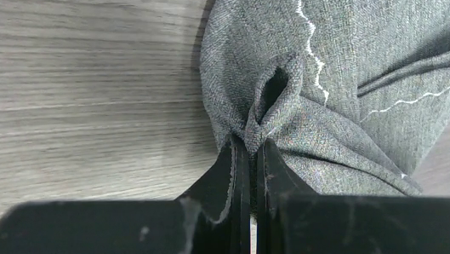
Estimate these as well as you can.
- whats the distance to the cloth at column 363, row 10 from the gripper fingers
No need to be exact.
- 4 inches
